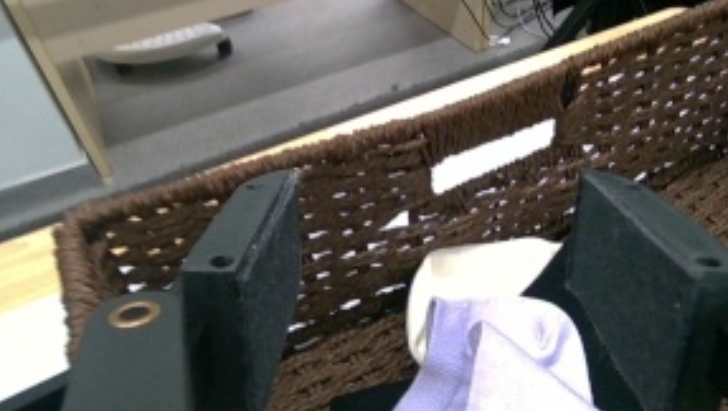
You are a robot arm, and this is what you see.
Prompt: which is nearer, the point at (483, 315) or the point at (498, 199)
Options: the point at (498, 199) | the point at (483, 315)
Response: the point at (483, 315)

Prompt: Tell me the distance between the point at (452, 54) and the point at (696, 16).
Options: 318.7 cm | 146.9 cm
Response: 146.9 cm

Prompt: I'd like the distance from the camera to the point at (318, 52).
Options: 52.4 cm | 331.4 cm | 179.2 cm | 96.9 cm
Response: 179.2 cm

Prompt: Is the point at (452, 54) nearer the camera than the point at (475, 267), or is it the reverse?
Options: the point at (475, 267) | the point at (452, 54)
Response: the point at (475, 267)

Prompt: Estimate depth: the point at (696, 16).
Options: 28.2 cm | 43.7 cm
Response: 28.2 cm

